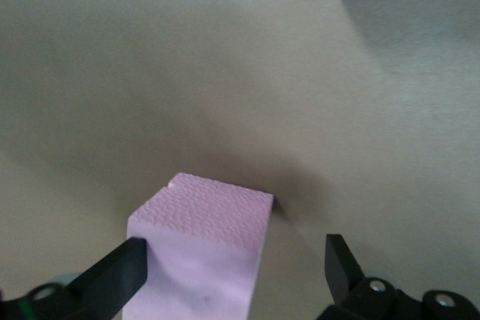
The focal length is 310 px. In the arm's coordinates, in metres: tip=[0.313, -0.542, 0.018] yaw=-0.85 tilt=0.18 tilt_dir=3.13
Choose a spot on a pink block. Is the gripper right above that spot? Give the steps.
Pink block: pixel (208, 253)
Where the gripper would land: (236, 249)
Gap right in the image ~ -0.006 m
Gap up in the image ~ 0.017 m
Image right, in the arm's axes = (cos(yaw), sin(yaw)) = (cos(-0.85), sin(-0.85)) = (0.660, -0.751)
Image up, in the arm's axes = (-sin(yaw), cos(yaw)) = (0.751, 0.660)
Move = gap right * image right + gap up * image up = -0.006 * (0.660, -0.751) + 0.017 * (0.751, 0.660) = (0.009, 0.016) m
Goal = tip + move = (0.313, -0.542) + (0.009, 0.016) = (0.322, -0.526) m
Distance to move = sqrt(0.009**2 + 0.016**2) = 0.018 m
Lined up (within 0.02 m)? 0.018 < 0.02, so yes
